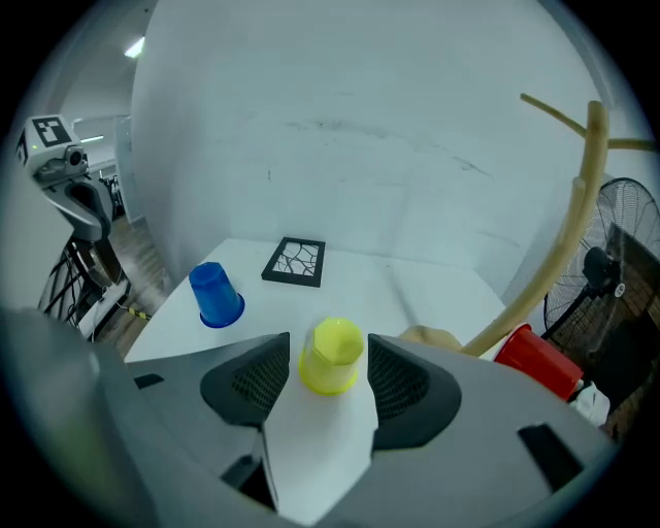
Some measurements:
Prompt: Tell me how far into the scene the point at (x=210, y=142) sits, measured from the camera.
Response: 0.263 m

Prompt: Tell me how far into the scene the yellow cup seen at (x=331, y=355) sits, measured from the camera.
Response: 0.121 m

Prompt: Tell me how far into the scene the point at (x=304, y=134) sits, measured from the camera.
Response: 0.268 m

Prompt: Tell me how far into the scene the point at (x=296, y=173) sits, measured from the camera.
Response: 0.315 m

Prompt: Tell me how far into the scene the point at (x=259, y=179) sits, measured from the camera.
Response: 0.321 m

